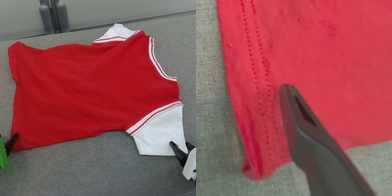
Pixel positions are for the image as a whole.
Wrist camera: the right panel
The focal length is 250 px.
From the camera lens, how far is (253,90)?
0.12 meters

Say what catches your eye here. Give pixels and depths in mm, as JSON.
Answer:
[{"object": "hem", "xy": [252, 56], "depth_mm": 118}]

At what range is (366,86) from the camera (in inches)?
5.52

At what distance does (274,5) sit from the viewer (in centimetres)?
12.4

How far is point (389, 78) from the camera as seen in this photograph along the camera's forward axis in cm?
14.6

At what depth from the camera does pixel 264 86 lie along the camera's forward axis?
4.73 inches

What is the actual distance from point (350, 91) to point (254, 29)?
0.06 metres

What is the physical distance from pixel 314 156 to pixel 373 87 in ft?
0.24

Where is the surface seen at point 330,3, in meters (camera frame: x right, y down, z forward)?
(0.018, -0.047, 0.131)

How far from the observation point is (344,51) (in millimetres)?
134

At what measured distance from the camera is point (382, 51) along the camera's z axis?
0.468ft

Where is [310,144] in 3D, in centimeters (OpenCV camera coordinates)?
(0.5, 1.4, 8.3)

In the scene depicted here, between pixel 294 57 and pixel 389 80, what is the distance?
0.173 feet

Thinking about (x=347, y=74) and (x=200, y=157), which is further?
(x=347, y=74)

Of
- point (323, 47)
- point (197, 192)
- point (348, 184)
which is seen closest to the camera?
point (348, 184)

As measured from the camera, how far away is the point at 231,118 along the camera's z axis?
117 mm

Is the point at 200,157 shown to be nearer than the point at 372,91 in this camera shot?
Yes

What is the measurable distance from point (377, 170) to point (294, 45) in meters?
0.08
